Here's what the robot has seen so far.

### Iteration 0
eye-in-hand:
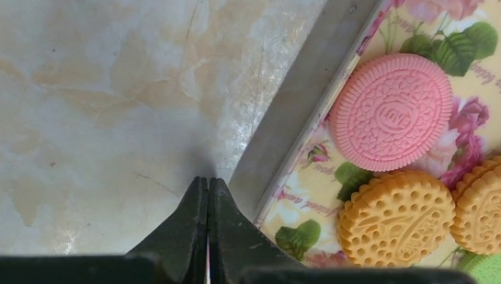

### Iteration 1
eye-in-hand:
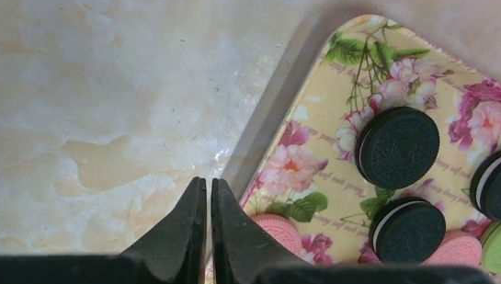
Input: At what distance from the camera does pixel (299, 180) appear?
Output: 0.224 meters
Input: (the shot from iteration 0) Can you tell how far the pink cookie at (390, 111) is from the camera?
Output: 0.146 meters

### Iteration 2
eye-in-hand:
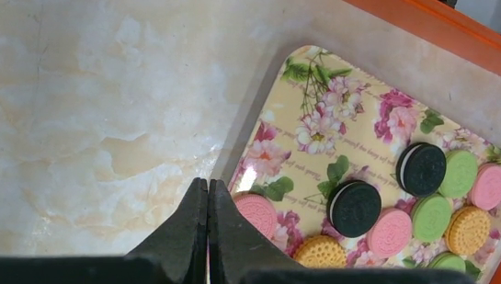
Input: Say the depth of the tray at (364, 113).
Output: 0.327 meters

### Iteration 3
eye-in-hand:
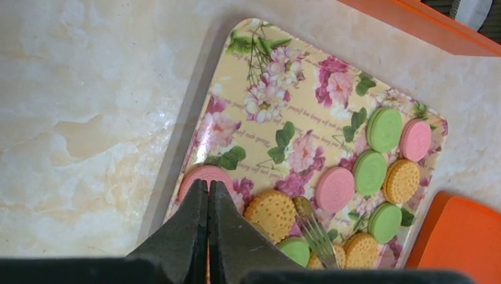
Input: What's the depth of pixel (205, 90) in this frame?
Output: 0.295 meters
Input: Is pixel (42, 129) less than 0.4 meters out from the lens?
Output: Yes
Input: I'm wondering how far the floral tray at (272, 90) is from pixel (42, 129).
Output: 0.175 meters
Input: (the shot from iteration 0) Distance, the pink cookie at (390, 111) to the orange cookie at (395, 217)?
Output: 0.046 meters
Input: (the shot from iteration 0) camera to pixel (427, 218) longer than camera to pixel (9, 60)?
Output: Yes
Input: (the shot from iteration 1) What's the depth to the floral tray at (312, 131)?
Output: 0.215 meters
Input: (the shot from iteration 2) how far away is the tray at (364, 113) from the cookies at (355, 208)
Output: 0.075 meters
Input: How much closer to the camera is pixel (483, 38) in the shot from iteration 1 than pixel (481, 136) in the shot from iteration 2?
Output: 0.164 meters
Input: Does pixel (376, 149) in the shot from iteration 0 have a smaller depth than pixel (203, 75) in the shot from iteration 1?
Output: Yes
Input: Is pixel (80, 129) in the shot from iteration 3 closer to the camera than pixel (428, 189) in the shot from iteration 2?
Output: Yes
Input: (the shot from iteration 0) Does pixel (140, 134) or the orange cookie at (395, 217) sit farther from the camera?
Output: The orange cookie at (395, 217)
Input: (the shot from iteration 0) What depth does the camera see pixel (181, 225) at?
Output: 0.097 meters
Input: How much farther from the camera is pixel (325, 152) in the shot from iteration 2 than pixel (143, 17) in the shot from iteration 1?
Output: 0.150 meters
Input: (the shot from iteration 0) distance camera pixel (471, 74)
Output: 0.156 meters
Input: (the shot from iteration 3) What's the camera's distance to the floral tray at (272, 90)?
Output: 0.325 meters
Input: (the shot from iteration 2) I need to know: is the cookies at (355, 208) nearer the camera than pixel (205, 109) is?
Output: No
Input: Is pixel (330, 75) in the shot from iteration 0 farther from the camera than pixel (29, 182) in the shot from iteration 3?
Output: No
